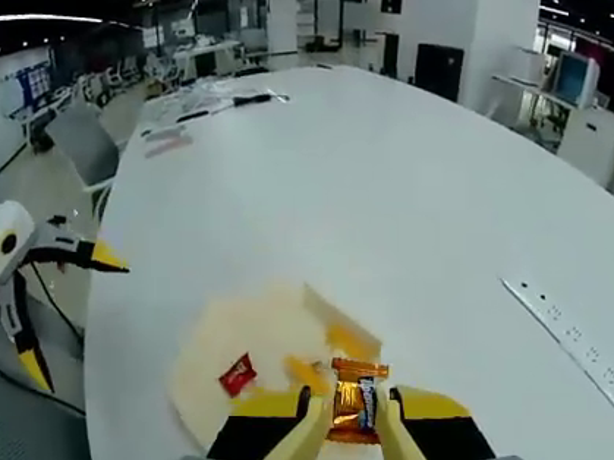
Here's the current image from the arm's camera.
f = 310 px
**Question:** Find the depth of the point at (229, 311). In centimeters, please.
**Answer:** ~34.2 cm

**Question:** How distant is the point at (175, 334) from the point at (147, 346), in centimeters?
**Answer:** ~4.3 cm

**Question:** The point at (227, 368) from the point at (513, 353), distance, in centimeters?
**Answer:** ~32.7 cm

**Question:** What's the range from the camera to the point at (227, 368), in centimeters?
**Answer:** ~30.3 cm

**Question:** Using depth, how far is the point at (101, 334) from the point at (229, 311), in centimeters?
**Answer:** ~20.7 cm

**Question:** Depth reading at the point at (175, 334), in centimeters?
**Answer:** ~34.6 cm

**Question:** Less than 21 cm between the lens and the point at (147, 346)? Write 1 for yes and 0 for no.
**Answer:** 0

